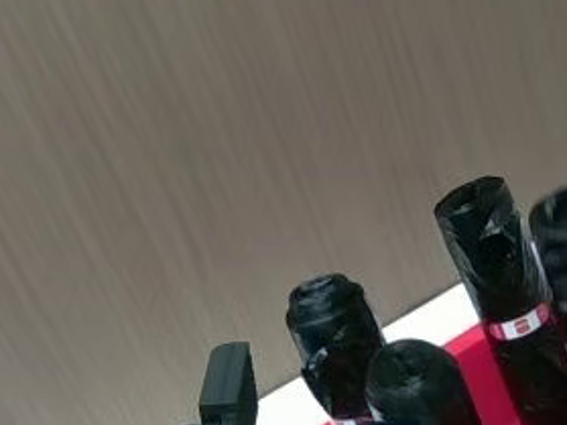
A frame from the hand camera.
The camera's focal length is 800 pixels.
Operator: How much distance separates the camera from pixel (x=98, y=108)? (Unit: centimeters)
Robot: 52.4 cm
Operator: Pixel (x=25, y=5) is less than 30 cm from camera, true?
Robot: nope
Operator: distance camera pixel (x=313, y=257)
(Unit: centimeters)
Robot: 60.5 cm
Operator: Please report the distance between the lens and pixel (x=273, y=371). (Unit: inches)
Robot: 24.4 in
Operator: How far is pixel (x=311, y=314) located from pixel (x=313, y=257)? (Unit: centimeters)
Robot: 21.7 cm
